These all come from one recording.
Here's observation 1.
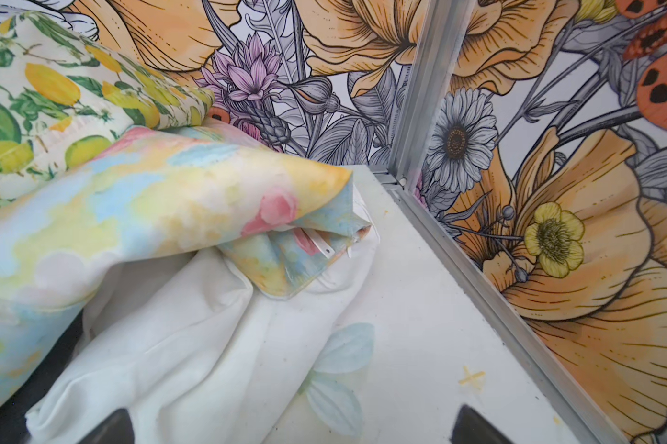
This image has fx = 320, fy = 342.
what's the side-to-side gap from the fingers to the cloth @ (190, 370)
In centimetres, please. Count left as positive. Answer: +5.3
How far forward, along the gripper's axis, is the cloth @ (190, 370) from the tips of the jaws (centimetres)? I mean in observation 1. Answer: 6.4
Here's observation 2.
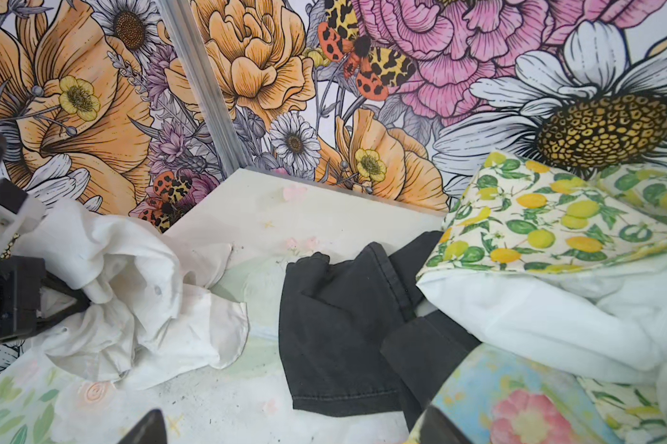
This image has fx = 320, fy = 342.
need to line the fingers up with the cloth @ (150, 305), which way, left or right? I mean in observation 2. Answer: left
